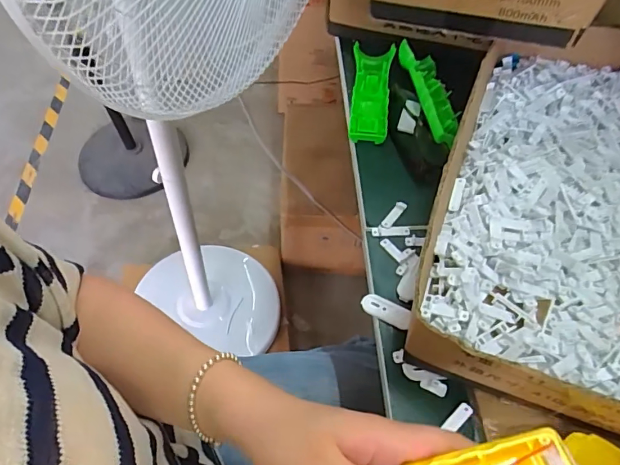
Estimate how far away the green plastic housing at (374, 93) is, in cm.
55.3
